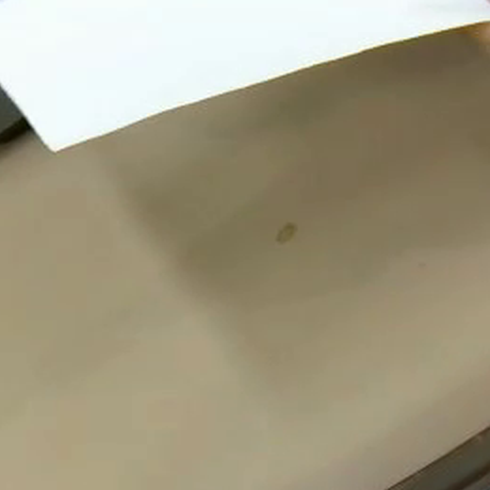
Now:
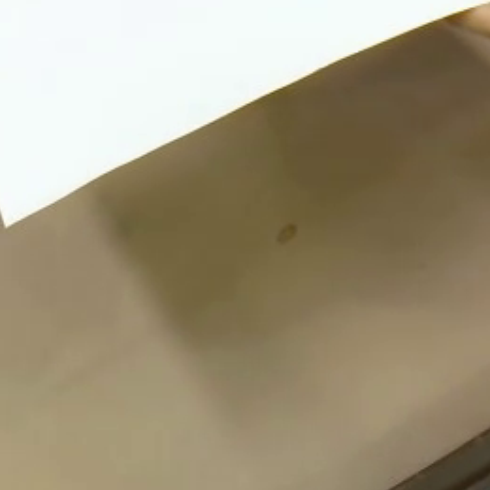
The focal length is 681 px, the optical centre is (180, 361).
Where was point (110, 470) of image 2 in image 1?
[109, 469]
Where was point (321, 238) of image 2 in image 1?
[320, 237]
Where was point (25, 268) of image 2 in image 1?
[25, 268]
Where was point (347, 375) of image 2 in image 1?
[347, 374]
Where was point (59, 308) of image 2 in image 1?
[58, 307]
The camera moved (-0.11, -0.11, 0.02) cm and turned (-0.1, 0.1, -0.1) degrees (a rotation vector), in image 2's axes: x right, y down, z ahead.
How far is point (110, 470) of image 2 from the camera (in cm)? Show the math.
Same point in image 1: (109, 469)
Lens distortion: small
With the camera's turn undone = (109, 469) rotated by (0.1, -0.1, 0.1) degrees = (108, 468)
Parallax in x = 108 − 110 = -2 px, too small to triangulate
Estimated depth ≈ 45.6 cm
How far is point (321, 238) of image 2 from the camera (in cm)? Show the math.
Same point in image 1: (320, 237)
Lens distortion: small
With the camera's turn undone = (320, 237) rotated by (0.1, -0.1, 0.1) degrees = (319, 236)
Parallax in x = 319 − 321 = -2 px, too small to triangulate
Estimated depth ≈ 46.0 cm
